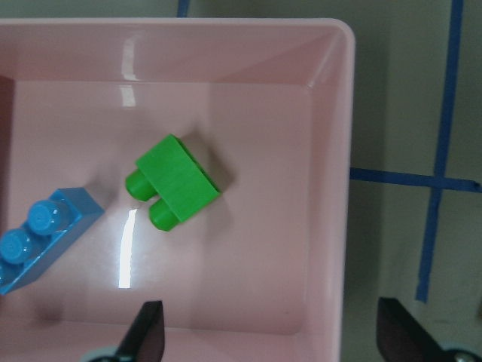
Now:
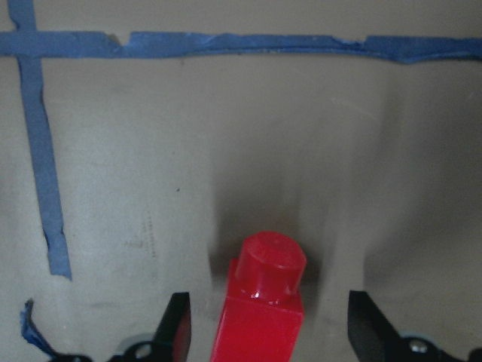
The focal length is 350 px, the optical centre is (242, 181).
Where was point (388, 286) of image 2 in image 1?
out of view
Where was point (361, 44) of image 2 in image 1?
out of view
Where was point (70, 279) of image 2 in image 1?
[426, 304]
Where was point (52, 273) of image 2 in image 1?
[416, 300]
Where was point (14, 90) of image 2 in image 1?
[425, 202]
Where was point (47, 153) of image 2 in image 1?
[433, 233]
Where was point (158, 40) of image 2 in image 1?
out of view
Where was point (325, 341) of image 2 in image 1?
out of view
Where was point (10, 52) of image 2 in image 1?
[428, 185]
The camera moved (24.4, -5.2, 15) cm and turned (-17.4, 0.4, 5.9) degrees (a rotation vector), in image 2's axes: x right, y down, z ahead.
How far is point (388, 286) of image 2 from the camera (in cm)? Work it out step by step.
Match in image 1: out of view, so can't triangulate
Depth by eye ≈ 16.3 cm
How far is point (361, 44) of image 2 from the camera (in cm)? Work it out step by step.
Match in image 1: out of view, so can't triangulate
Depth by eye ≈ 13.2 cm
